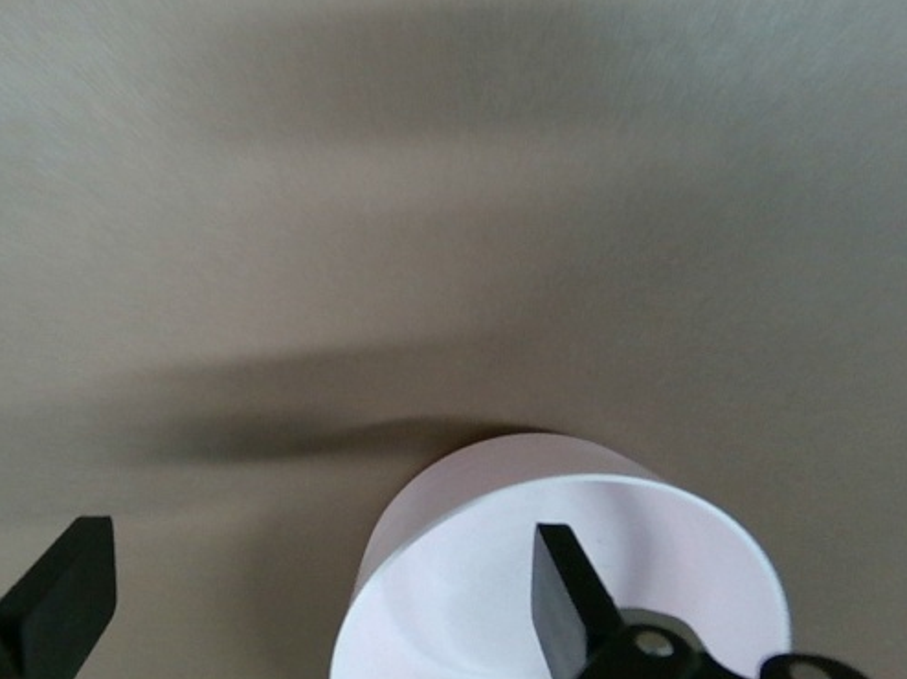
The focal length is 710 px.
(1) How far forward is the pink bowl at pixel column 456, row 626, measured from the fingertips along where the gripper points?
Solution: 6.0 centimeters.
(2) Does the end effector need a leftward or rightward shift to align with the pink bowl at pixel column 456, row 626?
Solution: Right.
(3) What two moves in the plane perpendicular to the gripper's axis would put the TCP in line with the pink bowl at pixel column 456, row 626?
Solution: Right 3.8 centimeters, down 5.0 centimeters.
